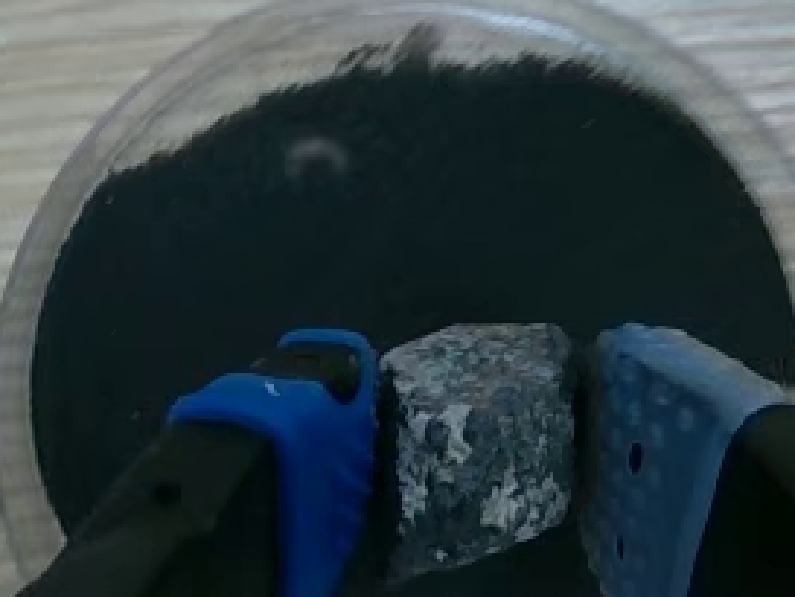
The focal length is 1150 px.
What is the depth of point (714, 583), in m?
0.118
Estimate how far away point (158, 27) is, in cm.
12.3
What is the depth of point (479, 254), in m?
0.126
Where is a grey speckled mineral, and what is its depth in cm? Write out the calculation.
Position in the image: (476, 438)
Edges: (385, 454), (571, 447)
Apparent size = sqrt((571 - 385)**2 + (454 - 447)**2) = 186 px
True size ~ 2.3 cm
Depth = focal length * true size / apparent size = 1150 * 2.3 / 186 = 14.2 cm
